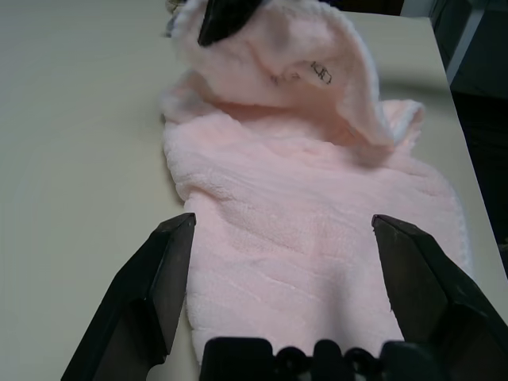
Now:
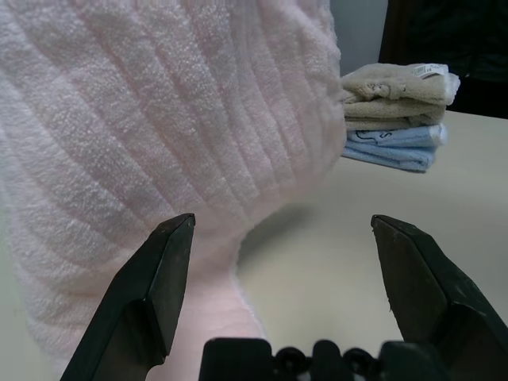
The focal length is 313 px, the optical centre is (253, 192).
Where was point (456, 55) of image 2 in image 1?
out of view
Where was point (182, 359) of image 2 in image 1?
[86, 150]
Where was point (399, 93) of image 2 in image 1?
out of view
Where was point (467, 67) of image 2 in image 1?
out of view
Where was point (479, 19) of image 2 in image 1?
out of view
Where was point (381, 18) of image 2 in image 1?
out of view
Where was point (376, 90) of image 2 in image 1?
out of view
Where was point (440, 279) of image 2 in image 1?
on the gripper
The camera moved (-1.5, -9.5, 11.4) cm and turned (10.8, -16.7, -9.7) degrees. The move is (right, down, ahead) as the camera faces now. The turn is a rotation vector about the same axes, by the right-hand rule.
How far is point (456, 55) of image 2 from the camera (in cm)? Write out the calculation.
In image 1: out of view, so can't triangulate
Depth ≈ 103.6 cm
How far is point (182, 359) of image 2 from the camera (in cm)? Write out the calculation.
In image 1: (86, 150)
Lens distortion: small
With the camera's turn undone = (86, 150) rotated by (-10.8, 16.7, 9.7) degrees = (195, 193)
Parallax in y = 193 - 359 = -166 px
Pixels from centre = 193 - 192 = 1 px
Depth = (focal length * move down - pixels from centre * move ahead) / parallax = (313 * (-9.5) - 1 * 11.4) / (-166) = (-2973.5 - 11.4) / (-166) = -2984.9 / (-166) = 18.0 cm
